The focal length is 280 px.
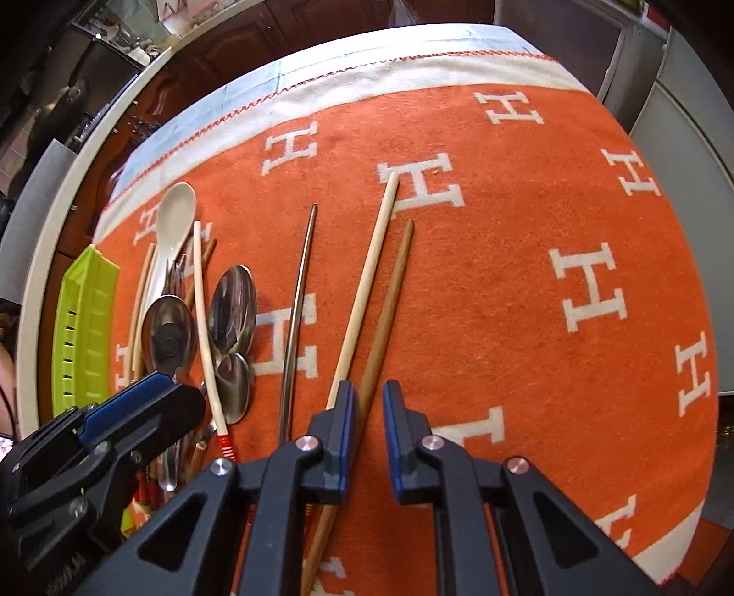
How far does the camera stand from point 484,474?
6.8cm

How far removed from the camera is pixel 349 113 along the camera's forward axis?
0.178 metres

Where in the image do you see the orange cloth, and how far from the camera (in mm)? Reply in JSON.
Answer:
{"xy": [527, 206], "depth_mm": 131}

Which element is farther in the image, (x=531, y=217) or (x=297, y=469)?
(x=531, y=217)

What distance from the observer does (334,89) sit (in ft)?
0.629

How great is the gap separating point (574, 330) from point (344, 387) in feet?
0.375

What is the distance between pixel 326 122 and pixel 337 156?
4.6 cm

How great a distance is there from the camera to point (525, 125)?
0.144 metres

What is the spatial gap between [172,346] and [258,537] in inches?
6.10

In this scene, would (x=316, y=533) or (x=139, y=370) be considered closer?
(x=316, y=533)

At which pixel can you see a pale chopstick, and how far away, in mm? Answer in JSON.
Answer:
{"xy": [362, 293], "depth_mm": 138}

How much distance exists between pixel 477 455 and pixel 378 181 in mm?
159

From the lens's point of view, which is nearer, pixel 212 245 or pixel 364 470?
pixel 364 470

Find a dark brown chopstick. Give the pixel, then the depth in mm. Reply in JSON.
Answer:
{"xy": [385, 321], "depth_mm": 133}

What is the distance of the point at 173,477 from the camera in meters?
0.132

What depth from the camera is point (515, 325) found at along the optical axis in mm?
121

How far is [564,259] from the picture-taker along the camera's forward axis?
12.1cm

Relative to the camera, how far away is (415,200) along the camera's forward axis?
146 millimetres

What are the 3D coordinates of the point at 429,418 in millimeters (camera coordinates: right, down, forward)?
(28, 47, 120)

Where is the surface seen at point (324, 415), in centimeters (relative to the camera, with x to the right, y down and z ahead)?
(-1.6, 3.6, 9.6)
